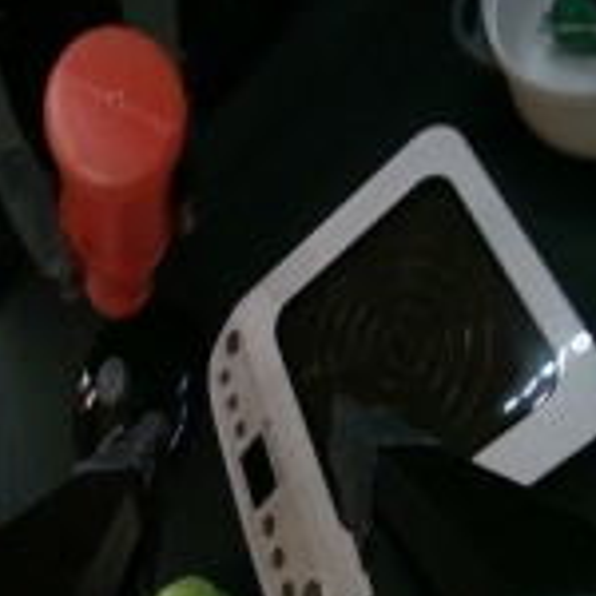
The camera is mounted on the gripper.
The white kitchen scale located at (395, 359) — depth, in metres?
approx. 0.299 metres
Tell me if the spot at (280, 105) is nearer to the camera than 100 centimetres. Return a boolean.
true
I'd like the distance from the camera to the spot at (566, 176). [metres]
approx. 0.304 metres
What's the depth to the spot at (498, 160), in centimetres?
approx. 32.3 centimetres
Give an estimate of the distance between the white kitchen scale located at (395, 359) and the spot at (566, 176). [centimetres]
approx. 9.9 centimetres
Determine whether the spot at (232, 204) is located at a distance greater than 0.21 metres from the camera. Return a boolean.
true
